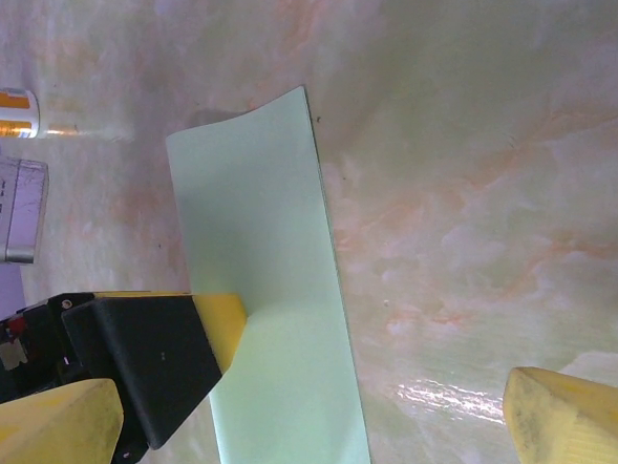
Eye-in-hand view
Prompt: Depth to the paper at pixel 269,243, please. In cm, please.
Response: 20.1

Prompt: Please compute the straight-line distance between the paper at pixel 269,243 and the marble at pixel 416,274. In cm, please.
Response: 7.9

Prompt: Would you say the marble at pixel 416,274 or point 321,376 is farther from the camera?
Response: point 321,376

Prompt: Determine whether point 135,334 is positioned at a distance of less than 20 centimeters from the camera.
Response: yes

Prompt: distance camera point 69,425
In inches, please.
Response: 3.0

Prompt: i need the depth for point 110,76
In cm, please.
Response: 29.9

